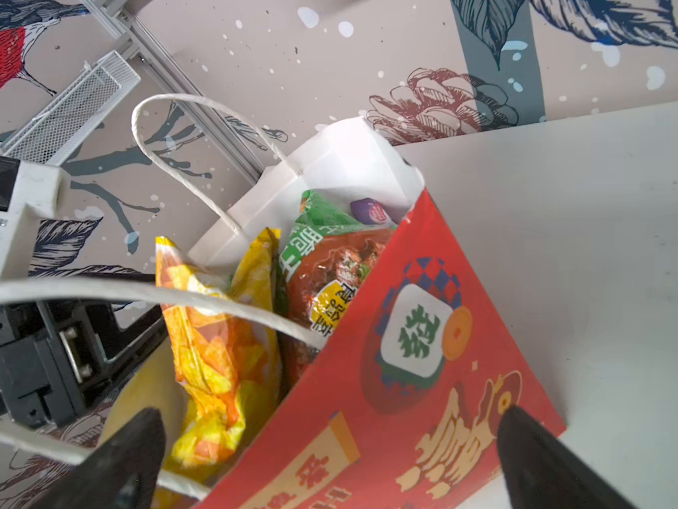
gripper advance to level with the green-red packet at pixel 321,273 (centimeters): 7
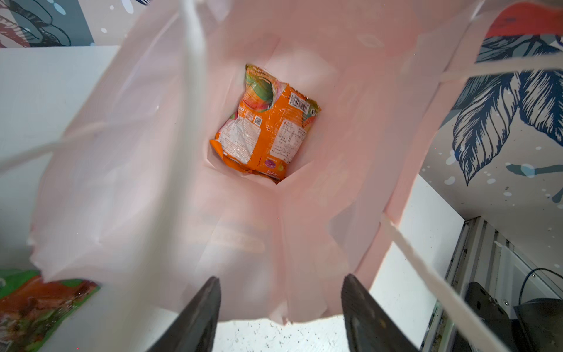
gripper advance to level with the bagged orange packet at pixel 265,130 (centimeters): 23
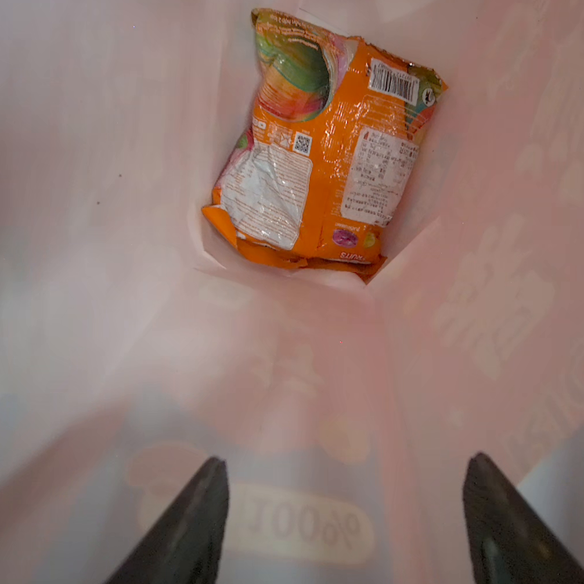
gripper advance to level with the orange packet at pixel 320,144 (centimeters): 20
